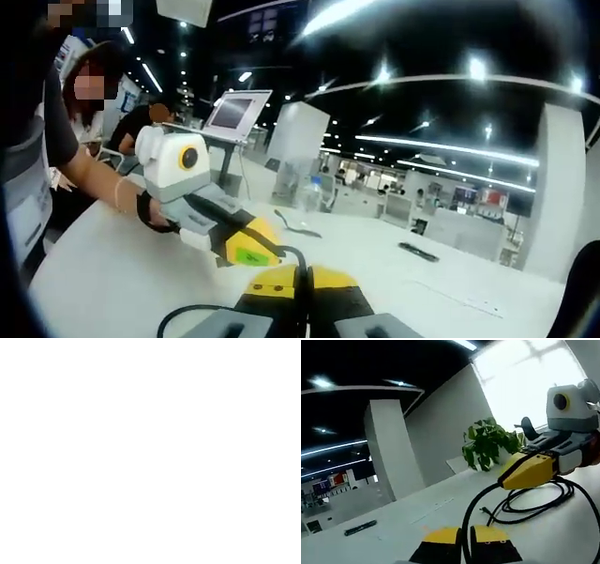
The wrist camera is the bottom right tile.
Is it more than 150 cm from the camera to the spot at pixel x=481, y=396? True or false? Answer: True
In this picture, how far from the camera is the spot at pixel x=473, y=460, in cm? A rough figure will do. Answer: Roughly 93 cm
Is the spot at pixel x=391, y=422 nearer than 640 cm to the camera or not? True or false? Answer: True
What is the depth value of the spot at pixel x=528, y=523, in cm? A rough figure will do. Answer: Roughly 19 cm
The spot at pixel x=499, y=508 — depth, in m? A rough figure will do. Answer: Roughly 0.30 m
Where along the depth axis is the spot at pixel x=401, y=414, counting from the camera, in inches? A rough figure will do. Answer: Roughly 124 in
